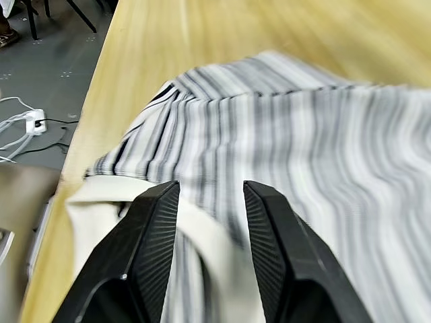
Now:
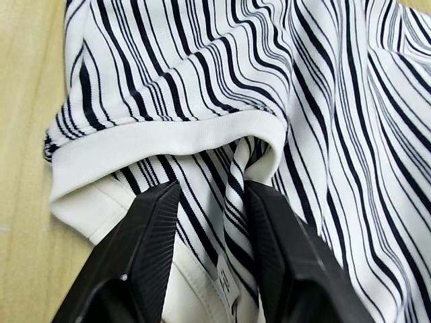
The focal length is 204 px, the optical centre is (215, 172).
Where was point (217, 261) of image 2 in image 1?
out of view
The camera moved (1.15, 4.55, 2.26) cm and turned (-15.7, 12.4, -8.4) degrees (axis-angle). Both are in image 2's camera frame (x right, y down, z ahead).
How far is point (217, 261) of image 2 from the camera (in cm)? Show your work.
Match in image 1: out of view, so can't triangulate
Depth by eye ≈ 9.9 cm
